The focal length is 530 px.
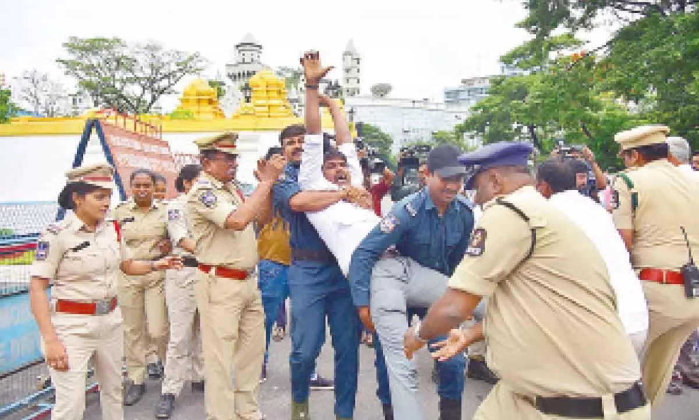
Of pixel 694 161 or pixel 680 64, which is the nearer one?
pixel 694 161

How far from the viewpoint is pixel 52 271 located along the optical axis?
281cm

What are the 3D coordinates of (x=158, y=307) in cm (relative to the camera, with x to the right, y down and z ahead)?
(-156, 80, 436)

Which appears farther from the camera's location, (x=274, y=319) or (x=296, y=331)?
(x=274, y=319)

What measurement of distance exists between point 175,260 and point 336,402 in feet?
4.54

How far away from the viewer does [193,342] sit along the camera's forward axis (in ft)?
14.8

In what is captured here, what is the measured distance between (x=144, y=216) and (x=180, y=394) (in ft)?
4.86

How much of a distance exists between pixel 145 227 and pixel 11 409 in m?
1.54

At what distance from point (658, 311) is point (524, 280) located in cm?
184

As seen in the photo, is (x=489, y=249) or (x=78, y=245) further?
(x=78, y=245)

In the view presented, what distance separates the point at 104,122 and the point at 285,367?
2847 millimetres

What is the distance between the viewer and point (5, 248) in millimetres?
4297

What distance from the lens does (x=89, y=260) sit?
2928 mm

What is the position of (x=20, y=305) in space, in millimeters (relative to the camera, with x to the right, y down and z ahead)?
(-2512, 728, 4070)

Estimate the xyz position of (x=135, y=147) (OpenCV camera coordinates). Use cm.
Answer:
(-225, -65, 560)

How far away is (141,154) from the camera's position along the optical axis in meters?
5.70

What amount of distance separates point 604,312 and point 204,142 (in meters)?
2.49

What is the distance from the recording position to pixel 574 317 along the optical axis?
172 cm

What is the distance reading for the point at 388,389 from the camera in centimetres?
354

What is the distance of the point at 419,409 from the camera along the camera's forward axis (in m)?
2.76

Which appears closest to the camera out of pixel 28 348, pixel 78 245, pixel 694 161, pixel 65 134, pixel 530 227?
pixel 530 227

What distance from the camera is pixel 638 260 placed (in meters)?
3.29

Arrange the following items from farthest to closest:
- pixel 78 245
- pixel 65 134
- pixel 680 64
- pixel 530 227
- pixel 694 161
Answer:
pixel 65 134 → pixel 680 64 → pixel 694 161 → pixel 78 245 → pixel 530 227
